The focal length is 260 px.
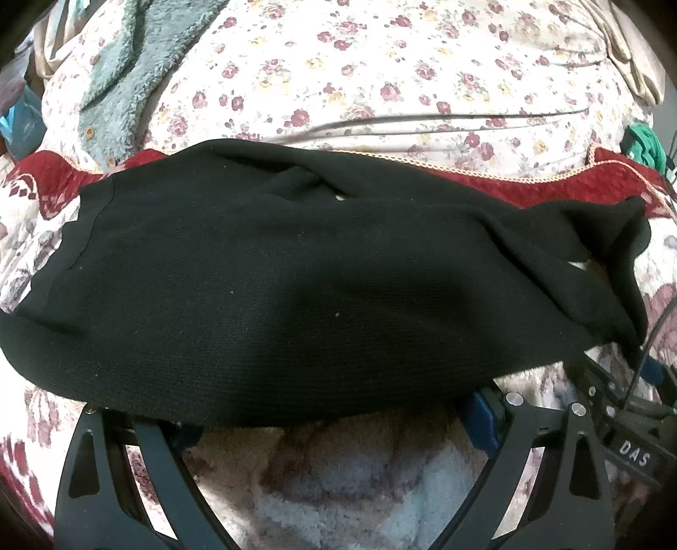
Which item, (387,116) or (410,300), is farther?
(387,116)

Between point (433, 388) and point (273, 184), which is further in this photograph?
point (273, 184)

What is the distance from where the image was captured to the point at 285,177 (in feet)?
0.602

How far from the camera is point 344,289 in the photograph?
0.349 ft

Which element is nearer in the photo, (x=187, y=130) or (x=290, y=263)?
(x=290, y=263)

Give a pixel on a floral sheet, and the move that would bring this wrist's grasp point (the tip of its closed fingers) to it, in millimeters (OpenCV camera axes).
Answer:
(381, 76), offset (57, -283, 118)

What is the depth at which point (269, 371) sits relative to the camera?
0.248ft

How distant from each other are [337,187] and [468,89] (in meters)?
0.258

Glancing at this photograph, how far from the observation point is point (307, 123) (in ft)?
0.902

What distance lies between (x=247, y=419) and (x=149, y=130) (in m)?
0.442

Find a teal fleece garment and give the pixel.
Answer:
[123, 72]

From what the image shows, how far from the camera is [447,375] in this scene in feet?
0.263

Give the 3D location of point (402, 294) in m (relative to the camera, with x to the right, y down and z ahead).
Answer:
(0.029, 0.007, 0.108)

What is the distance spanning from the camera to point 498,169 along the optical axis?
0.927 ft

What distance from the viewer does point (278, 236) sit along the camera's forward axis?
130 millimetres

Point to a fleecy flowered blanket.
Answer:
[339, 478]

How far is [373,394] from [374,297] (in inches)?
1.69

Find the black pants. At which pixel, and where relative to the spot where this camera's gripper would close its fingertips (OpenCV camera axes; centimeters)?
(296, 279), offset (-1.5, -3.4, -2.5)

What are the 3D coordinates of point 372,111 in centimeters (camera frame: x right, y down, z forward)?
(4.3, -19.6, 26.1)

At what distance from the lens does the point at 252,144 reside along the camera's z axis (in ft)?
0.684

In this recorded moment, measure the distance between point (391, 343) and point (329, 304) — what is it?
0.089 ft
